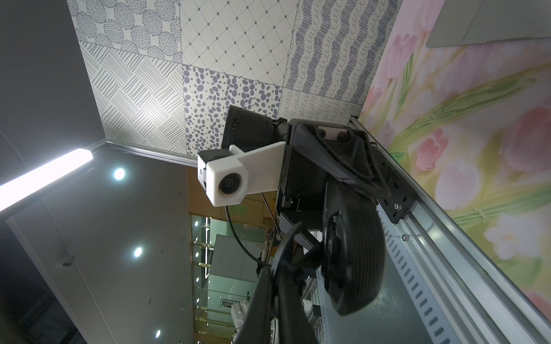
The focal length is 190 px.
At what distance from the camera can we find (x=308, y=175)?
0.194 m

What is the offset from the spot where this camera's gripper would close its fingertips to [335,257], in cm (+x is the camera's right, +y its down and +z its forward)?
(3.2, -0.7, 0.6)

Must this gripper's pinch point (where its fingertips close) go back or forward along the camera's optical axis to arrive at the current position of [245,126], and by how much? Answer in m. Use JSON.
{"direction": "forward", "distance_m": 0.149}

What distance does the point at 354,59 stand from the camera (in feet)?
1.944

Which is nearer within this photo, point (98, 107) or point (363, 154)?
point (363, 154)

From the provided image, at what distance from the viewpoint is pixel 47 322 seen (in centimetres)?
214.7

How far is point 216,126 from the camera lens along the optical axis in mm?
728

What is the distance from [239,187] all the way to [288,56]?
555 millimetres

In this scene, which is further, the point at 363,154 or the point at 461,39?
the point at 461,39

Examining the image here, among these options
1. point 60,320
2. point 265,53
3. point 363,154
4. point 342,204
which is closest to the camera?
point 342,204

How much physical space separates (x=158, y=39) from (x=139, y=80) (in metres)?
0.152

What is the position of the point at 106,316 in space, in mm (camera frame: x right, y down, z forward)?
(-2194, 1828, 2540)

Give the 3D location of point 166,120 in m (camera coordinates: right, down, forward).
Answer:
(-0.401, -0.167, 0.731)

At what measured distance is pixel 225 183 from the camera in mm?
163

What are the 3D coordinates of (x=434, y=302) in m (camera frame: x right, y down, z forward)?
(0.225, 0.174, 0.268)

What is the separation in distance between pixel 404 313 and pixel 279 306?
0.365m

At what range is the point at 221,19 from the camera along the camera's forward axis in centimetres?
56.6

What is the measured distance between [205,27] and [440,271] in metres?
0.750

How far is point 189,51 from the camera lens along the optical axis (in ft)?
2.007

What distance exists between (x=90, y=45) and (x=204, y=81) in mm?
371

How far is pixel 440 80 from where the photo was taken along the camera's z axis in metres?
0.325

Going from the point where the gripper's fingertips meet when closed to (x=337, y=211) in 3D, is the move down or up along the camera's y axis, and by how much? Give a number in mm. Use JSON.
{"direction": "up", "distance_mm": 29}

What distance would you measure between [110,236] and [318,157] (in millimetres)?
3124

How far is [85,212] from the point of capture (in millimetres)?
2006

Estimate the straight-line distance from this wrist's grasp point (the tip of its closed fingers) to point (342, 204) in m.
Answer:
0.050

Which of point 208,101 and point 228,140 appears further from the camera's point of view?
point 208,101

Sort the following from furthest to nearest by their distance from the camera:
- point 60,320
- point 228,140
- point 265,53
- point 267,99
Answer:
point 60,320
point 267,99
point 265,53
point 228,140
